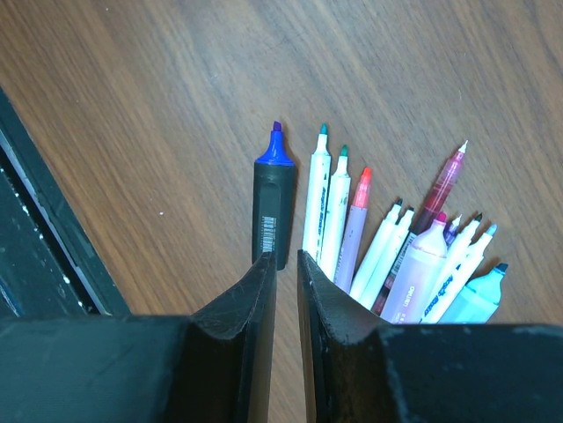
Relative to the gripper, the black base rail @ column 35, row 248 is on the left.
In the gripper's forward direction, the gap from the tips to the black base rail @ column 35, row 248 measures 3.2 in.
